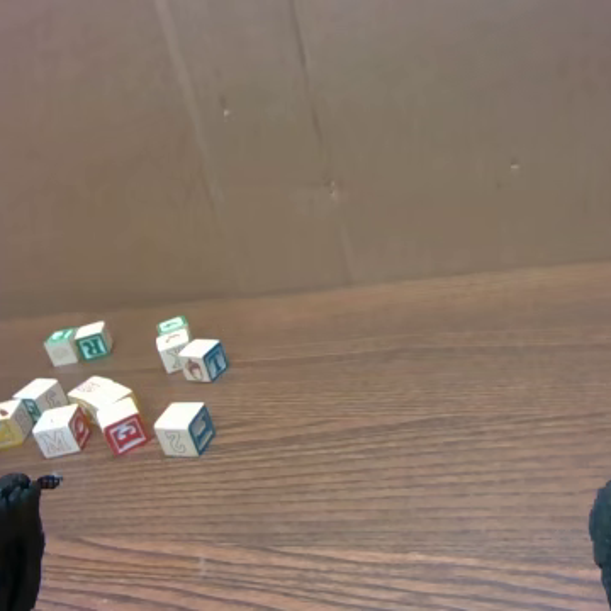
> Could you tell me the width of the bird cube @ (185,431), in cm?
4.5
